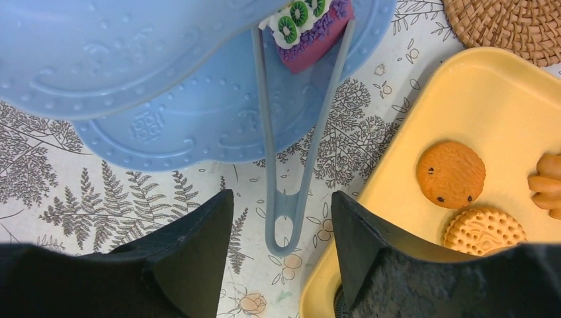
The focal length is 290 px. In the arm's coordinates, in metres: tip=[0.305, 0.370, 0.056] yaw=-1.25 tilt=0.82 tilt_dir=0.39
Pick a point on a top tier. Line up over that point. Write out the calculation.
Top tier: pixel (96, 54)
Spot straight below the gripper: (288, 184)
Offset right in the picture ≈ -0.053 m
Offset up in the picture ≈ 0.057 m
Picture right, in the arm's axes = (cos(yaw), sin(yaw)) = (cos(-1.25), sin(-1.25)) = (0.315, -0.949)
Picture up, in the arm's axes = (-sin(yaw), cos(yaw)) = (0.949, 0.315)
Move = offset right * picture right + offset up * picture up = -0.053 * (0.315, -0.949) + 0.057 * (0.949, 0.315) = (0.037, 0.068) m
Target = tip + move = (0.305, 0.370) + (0.037, 0.068) = (0.342, 0.438) m
Length of the move = sqrt(0.037^2 + 0.068^2) = 0.077 m
Lined up before moving (within 0.02 m)? 0.077 >= 0.02, so no
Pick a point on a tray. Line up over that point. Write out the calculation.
Tray: pixel (487, 105)
Spot straight below the gripper: (288, 184)
Offset right in the picture ≈ 0.129 m
Offset up in the picture ≈ 0.051 m
Picture right, in the arm's axes = (cos(yaw), sin(yaw)) = (cos(-1.25), sin(-1.25)) = (0.315, -0.949)
Picture up, in the arm's axes = (-sin(yaw), cos(yaw)) = (0.949, 0.315)
Move = offset right * picture right + offset up * picture up = 0.129 * (0.315, -0.949) + 0.051 * (0.949, 0.315) = (0.089, -0.106) m
Target = tip + move = (0.305, 0.370) + (0.089, -0.106) = (0.394, 0.264) m
Length of the move = sqrt(0.089^2 + (-0.106)^2) = 0.138 m
Lined up before moving (within 0.02 m)? 0.138 >= 0.02, so no
